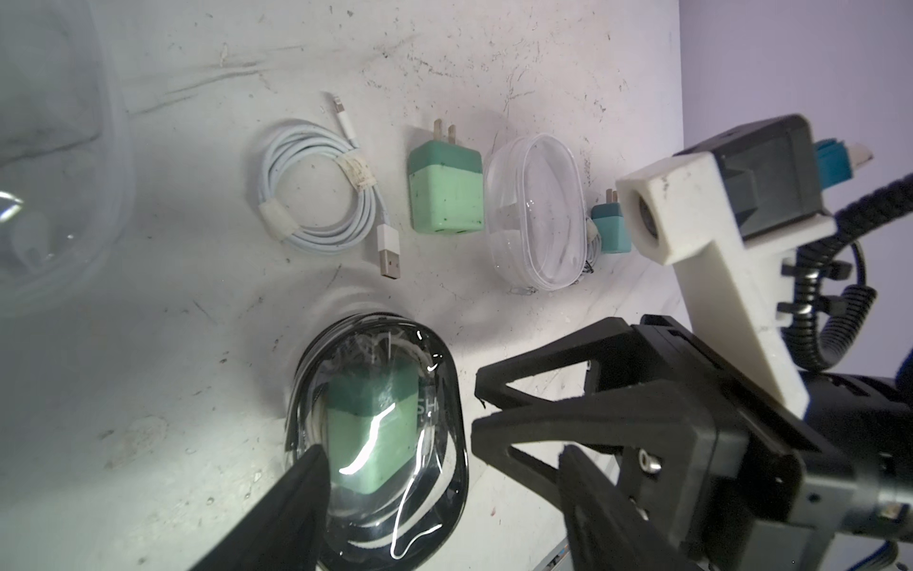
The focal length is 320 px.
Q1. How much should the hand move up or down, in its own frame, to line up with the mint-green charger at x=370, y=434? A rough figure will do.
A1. Down: 22 millimeters.

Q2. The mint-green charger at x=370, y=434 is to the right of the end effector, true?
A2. No.

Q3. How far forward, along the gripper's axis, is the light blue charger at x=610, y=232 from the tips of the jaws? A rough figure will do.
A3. 247 millimeters.

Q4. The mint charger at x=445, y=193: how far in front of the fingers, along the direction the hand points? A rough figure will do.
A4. 118 millimeters.

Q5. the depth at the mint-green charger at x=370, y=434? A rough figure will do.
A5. 130 millimeters.

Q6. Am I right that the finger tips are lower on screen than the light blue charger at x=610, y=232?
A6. Yes.

